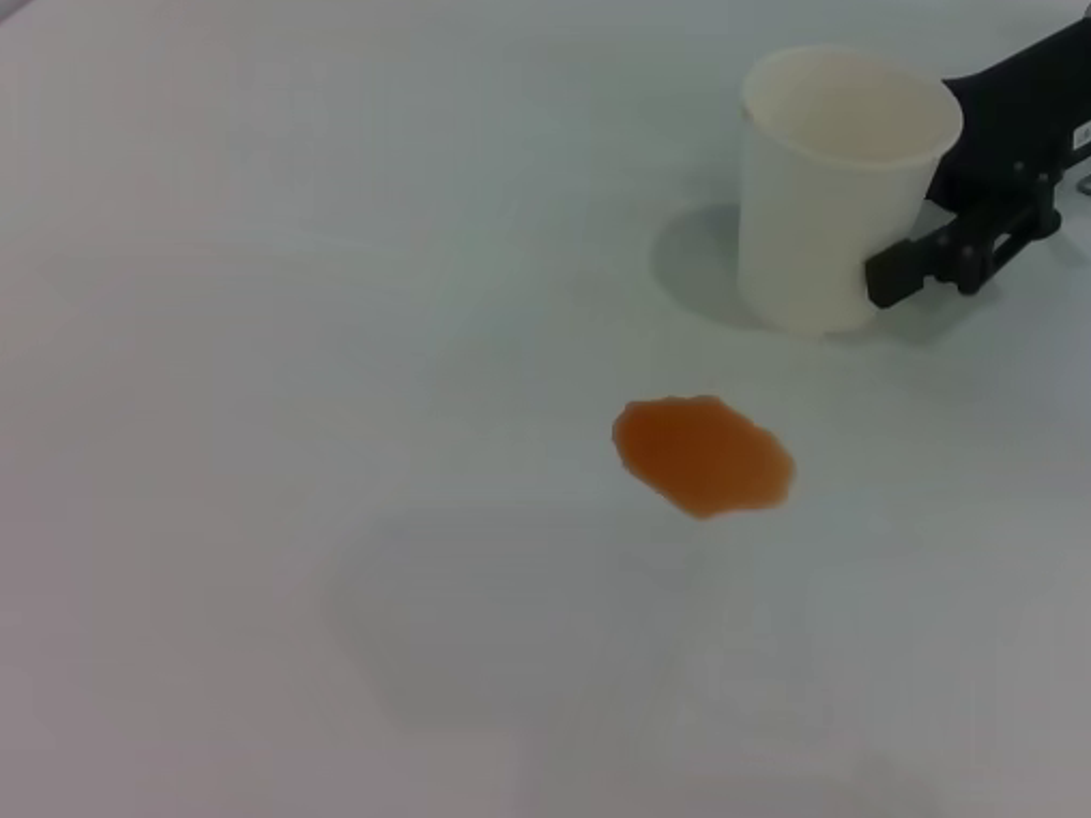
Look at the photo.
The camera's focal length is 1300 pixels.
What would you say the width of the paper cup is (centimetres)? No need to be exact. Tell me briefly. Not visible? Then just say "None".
Roughly 6 centimeters.
